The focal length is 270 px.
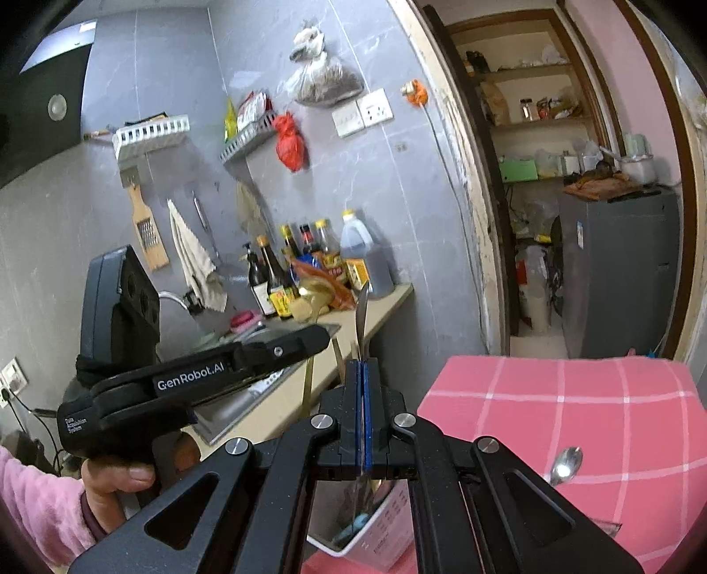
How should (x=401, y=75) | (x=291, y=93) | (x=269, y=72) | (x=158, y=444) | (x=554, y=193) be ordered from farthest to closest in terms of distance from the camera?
(x=554, y=193)
(x=269, y=72)
(x=291, y=93)
(x=401, y=75)
(x=158, y=444)

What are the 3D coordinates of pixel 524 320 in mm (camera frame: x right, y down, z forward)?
(1078, 145, 1482)

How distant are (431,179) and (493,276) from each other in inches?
11.62

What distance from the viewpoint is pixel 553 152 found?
1255mm

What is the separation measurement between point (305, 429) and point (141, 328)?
0.139 m

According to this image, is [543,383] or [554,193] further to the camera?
[554,193]

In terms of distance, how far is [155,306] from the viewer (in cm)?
17.0

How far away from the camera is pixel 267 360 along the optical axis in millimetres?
139

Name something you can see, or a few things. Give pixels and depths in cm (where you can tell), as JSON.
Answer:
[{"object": "silver utensil", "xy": [363, 315]}, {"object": "pink checked table", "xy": [619, 398]}, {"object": "silver spoon", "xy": [566, 464]}, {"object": "white utensil holder", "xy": [389, 521], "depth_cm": 14.5}]

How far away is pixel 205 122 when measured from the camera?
74.6cm

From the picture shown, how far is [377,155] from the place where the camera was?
2.112ft

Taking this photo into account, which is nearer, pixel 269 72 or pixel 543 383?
pixel 543 383

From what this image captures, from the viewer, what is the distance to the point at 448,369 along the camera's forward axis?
420 millimetres

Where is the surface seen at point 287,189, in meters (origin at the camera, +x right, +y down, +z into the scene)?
(-0.231, -0.373, 0.864)

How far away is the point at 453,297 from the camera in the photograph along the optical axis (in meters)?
0.725

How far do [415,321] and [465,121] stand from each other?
0.599 m

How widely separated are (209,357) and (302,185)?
2.707 ft

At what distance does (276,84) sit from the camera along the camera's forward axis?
67.0 cm
